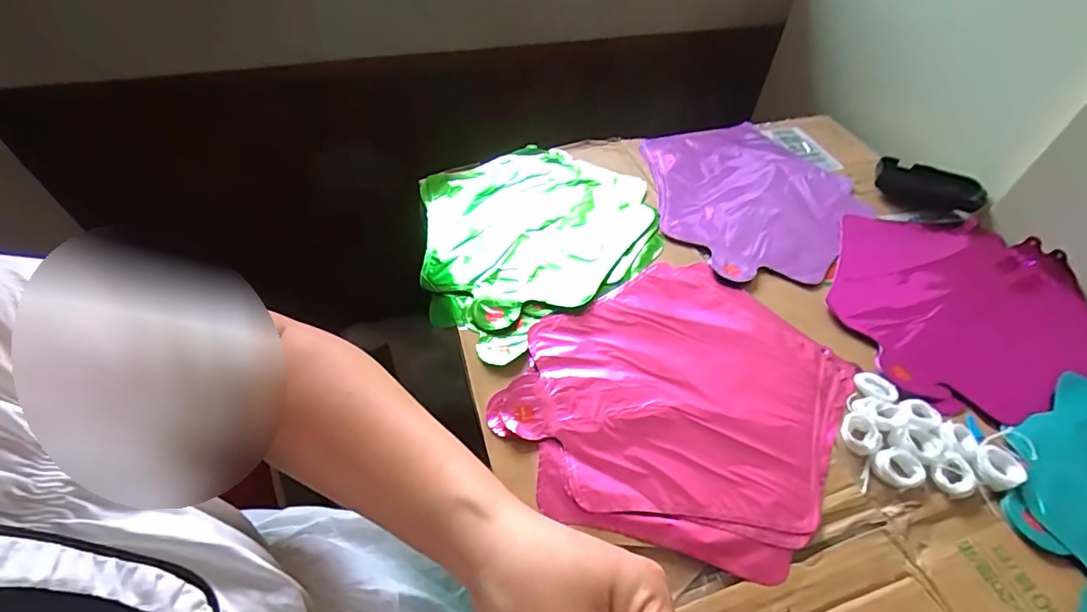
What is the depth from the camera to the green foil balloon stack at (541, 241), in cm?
51.0
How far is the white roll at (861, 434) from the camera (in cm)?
36.0
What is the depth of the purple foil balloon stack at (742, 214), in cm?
56.0
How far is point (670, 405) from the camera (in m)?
0.38
